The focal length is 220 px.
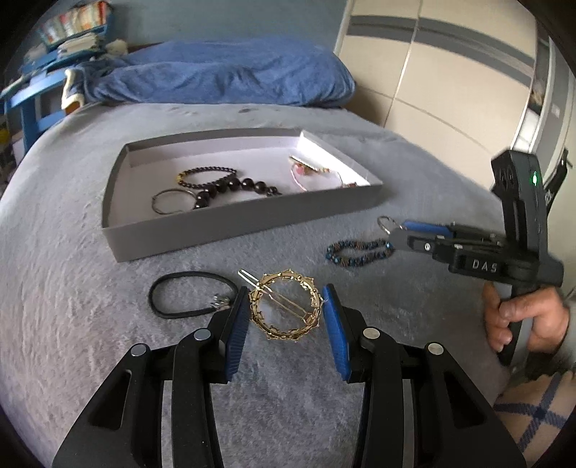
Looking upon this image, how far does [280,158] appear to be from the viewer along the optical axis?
1.054 ft

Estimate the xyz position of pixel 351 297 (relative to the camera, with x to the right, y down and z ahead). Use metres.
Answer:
(0.048, 0.045, 0.159)

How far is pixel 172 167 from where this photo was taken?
25.2 centimetres

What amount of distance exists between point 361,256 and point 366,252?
0.01 meters

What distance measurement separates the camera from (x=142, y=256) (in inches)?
5.64

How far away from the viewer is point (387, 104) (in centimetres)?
129.8

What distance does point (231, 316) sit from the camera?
8.8 centimetres

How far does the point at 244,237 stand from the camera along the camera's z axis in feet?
0.61

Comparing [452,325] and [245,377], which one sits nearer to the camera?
[245,377]

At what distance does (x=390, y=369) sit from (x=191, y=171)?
27.4 cm

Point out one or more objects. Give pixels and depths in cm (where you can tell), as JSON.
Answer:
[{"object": "round gold hair clip", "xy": [286, 308], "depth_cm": 14.3}, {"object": "thin metal ring", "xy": [169, 201]}, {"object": "shallow grey tray", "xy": [230, 223], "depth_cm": 17.0}, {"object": "beaded bracelet", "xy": [358, 248]}, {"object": "grey bedspread", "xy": [72, 317]}, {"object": "black hair tie", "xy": [192, 293]}]

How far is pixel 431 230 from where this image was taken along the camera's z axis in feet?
0.66

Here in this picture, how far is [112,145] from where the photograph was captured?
29.5cm

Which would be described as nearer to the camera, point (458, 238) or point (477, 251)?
point (477, 251)

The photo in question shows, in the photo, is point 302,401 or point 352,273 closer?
point 302,401

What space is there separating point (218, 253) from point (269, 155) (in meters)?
0.21

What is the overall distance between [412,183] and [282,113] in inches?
18.73

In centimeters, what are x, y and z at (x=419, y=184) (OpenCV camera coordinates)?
(27.5, -11.2, 39.8)
